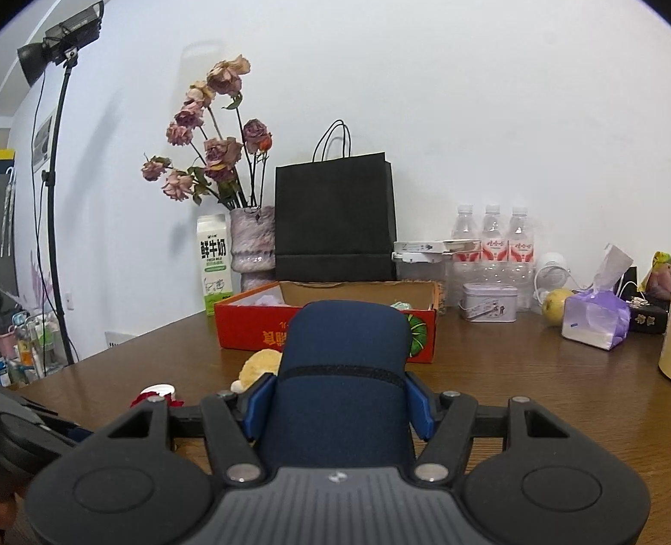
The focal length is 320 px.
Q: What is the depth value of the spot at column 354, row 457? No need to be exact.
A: About 9 centimetres from the camera.
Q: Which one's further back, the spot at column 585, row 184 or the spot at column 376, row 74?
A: The spot at column 376, row 74, I'd say.
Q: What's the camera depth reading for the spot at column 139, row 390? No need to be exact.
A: Somewhere near 32 centimetres.
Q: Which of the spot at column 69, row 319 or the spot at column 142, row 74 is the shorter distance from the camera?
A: The spot at column 142, row 74, by the look of it.
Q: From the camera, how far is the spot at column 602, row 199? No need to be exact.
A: 54 centimetres.
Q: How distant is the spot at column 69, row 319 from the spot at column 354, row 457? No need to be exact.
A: About 185 centimetres apart.
